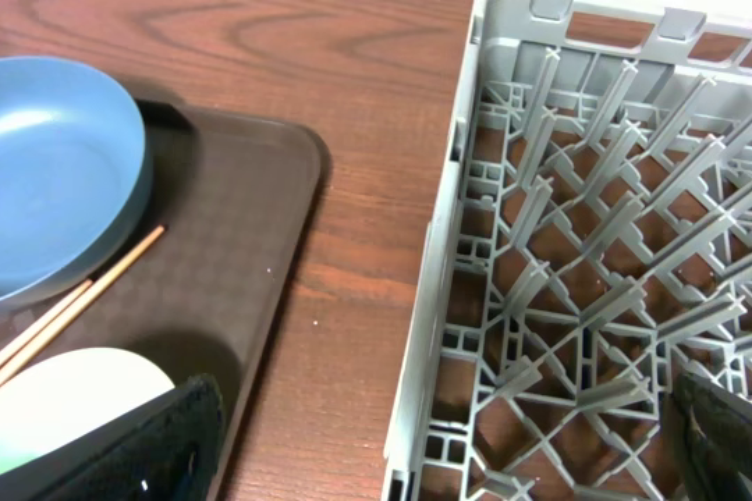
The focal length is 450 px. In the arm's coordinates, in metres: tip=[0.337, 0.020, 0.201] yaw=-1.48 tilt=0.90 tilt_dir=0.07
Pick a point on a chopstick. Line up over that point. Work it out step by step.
Chopstick: pixel (75, 306)
Spot straight below the gripper: (426, 450)
Error right in the image ≈ -0.239 m
Error up in the image ≈ 0.087 m
Image right, in the arm's axes = (cos(yaw), sin(yaw)) = (cos(-1.48), sin(-1.48)) = (0.091, -0.996)
Image up, in the arm's axes = (-sin(yaw), cos(yaw)) = (0.996, 0.091)
Move = error right × image right + error up × image up = -0.239 × (0.091, -0.996) + 0.087 × (0.996, 0.091) = (0.065, 0.246) m
Goal = tip + move = (0.337, 0.020) + (0.065, 0.246) = (0.402, 0.266) m
Distance to move = √(0.065² + 0.246²) = 0.254 m
Lined up already (within 0.02 m)? 0.254 ≥ 0.02, so no
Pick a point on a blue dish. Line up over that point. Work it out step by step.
Blue dish: pixel (73, 169)
Spot straight below the gripper: (426, 450)
Error right in the image ≈ -0.281 m
Error up in the image ≈ 0.198 m
Image right, in the arm's axes = (cos(yaw), sin(yaw)) = (cos(-1.48), sin(-1.48)) = (0.091, -0.996)
Image up, in the arm's axes = (-sin(yaw), cos(yaw)) = (0.996, 0.091)
Move = error right × image right + error up × image up = -0.281 × (0.091, -0.996) + 0.198 × (0.996, 0.091) = (0.172, 0.298) m
Goal = tip + move = (0.337, 0.020) + (0.172, 0.298) = (0.509, 0.318) m
Distance to move = √(0.172² + 0.298²) = 0.344 m
Lined up already (within 0.02 m)? 0.344 ≥ 0.02, so no
